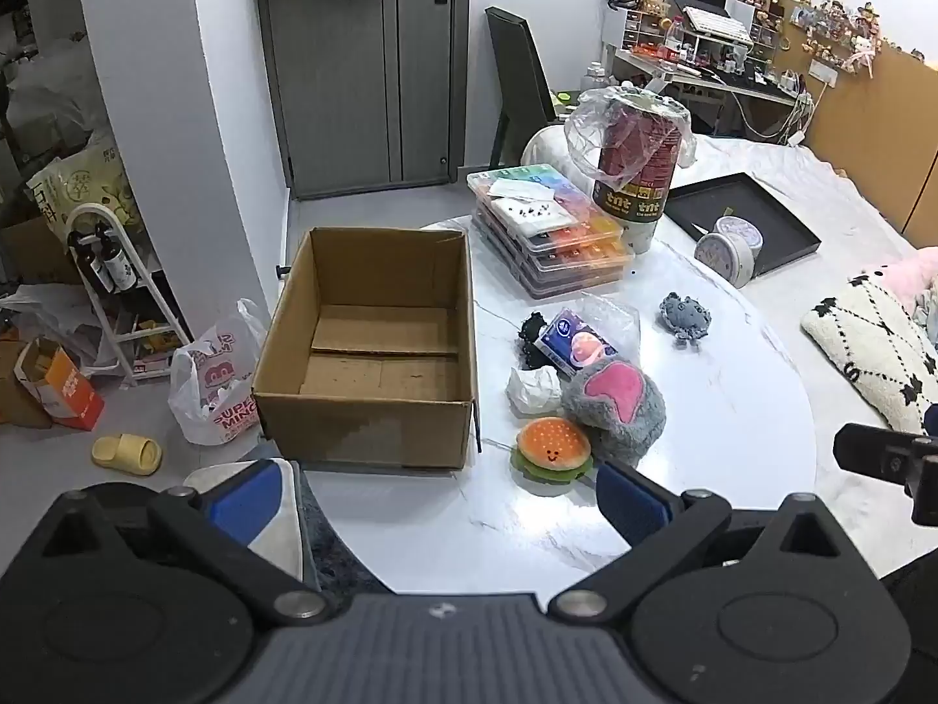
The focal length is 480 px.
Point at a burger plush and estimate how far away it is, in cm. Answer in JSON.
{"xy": [552, 449], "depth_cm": 36.7}
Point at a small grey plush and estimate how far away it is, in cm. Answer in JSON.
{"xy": [685, 317], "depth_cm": 49.6}
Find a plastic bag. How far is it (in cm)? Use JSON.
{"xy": [211, 399], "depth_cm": 111.3}
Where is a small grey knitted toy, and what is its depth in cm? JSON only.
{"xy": [621, 408], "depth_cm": 35.1}
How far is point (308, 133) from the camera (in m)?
1.827
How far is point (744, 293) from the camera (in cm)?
95.5
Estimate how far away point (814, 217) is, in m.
1.215
